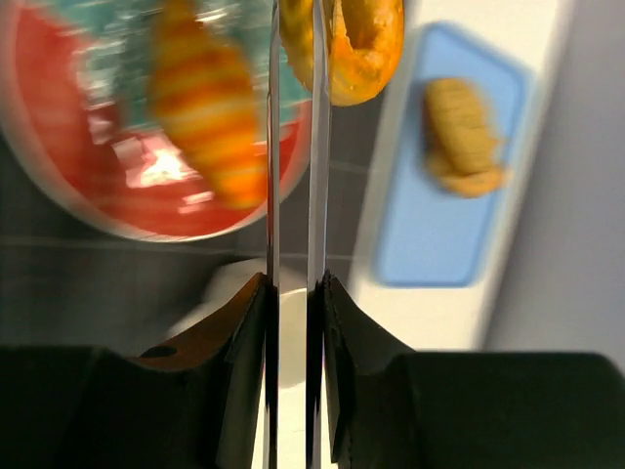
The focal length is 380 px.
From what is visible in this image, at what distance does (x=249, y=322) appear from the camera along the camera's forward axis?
3.96 inches

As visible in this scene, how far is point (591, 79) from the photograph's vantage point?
524 mm

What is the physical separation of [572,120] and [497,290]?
279 millimetres

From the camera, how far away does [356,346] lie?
3.17 inches

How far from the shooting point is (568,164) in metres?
0.546

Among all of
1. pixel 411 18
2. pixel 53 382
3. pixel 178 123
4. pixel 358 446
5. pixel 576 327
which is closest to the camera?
pixel 53 382

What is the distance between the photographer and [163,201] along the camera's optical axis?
0.978 ft

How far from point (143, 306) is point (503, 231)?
527mm

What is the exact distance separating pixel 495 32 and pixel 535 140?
0.608 feet

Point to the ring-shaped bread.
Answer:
(366, 44)

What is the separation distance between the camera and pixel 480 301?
61.3cm

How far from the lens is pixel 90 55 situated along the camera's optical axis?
0.254 m

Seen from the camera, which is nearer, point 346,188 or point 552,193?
point 346,188

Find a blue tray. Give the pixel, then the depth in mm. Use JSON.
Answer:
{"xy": [430, 244], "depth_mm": 504}

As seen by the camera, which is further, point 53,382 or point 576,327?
point 576,327

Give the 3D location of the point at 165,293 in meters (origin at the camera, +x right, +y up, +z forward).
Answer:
(-0.126, -0.045, 0.326)

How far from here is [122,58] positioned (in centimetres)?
26.5

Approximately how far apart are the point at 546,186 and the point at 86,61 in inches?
23.53

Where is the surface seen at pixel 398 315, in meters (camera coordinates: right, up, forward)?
(0.115, -0.099, 0.509)

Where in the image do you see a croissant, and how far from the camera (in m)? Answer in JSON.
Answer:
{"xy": [209, 107], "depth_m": 0.272}
